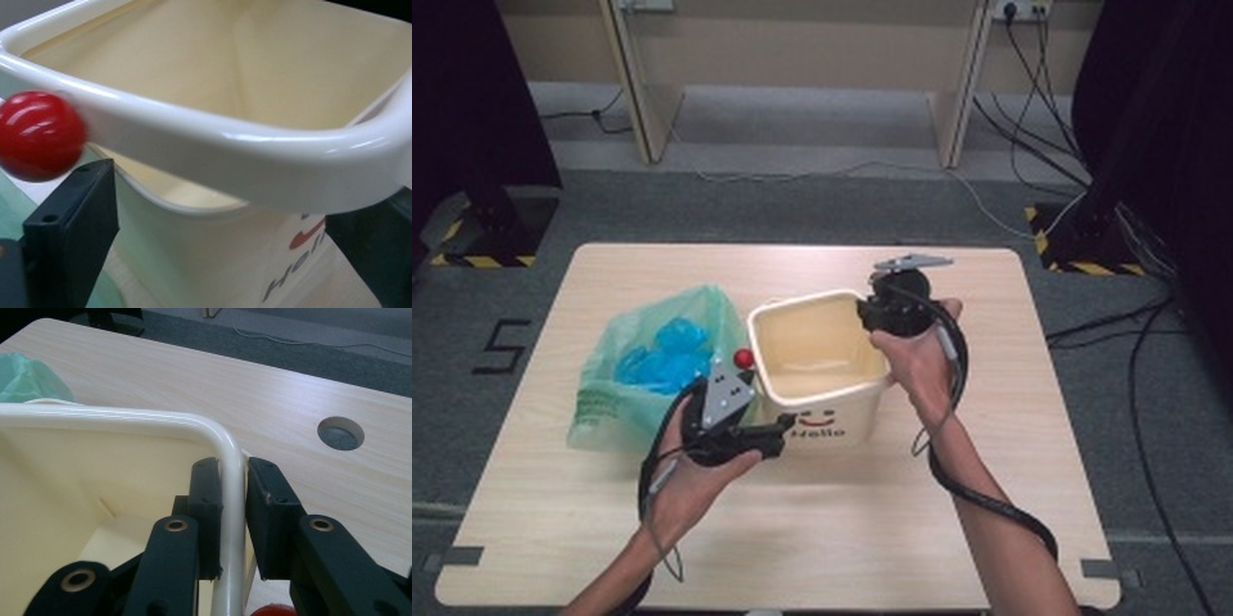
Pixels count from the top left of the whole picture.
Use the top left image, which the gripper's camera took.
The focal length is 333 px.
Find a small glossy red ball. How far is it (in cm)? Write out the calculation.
Position in the image: (37, 135)
Endpoints: (4, 168), (68, 104)
Size in the image = sqrt((68 - 4)^2 + (168 - 104)^2) = 91 px
True size: about 2.5 cm
Depth = focal length * true size / size in the image = 333 * 2.5 / 91 = 9.1 cm
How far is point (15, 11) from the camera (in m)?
1.366
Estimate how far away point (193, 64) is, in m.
0.250
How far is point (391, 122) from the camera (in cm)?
7.0
